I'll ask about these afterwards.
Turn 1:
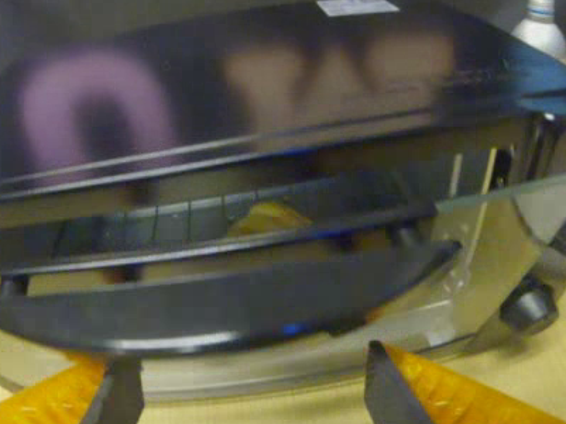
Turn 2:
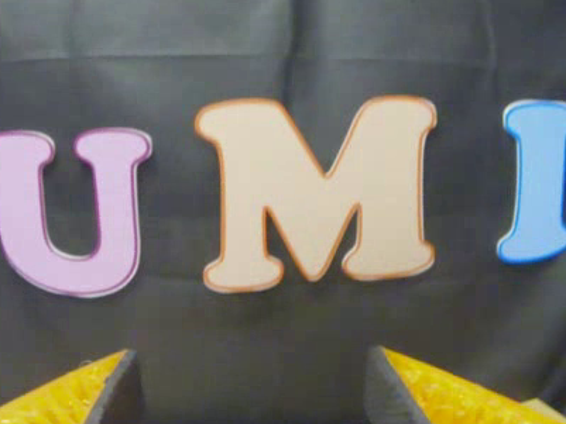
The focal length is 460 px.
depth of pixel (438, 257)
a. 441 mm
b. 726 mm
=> b. 726 mm
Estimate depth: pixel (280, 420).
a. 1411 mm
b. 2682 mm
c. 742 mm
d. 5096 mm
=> c. 742 mm
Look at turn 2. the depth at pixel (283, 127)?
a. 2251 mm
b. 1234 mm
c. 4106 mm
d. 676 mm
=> d. 676 mm
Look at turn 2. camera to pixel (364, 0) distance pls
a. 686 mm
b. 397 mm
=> a. 686 mm
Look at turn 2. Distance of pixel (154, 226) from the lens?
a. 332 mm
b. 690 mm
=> b. 690 mm
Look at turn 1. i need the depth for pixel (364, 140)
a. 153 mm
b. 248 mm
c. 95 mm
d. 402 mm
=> a. 153 mm
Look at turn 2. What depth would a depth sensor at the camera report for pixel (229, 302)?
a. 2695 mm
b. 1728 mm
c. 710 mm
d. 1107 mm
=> c. 710 mm
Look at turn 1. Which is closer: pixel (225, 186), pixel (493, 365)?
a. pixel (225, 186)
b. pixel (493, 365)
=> a. pixel (225, 186)
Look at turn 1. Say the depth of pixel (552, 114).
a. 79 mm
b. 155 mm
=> b. 155 mm
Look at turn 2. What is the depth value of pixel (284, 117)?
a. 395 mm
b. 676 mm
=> b. 676 mm
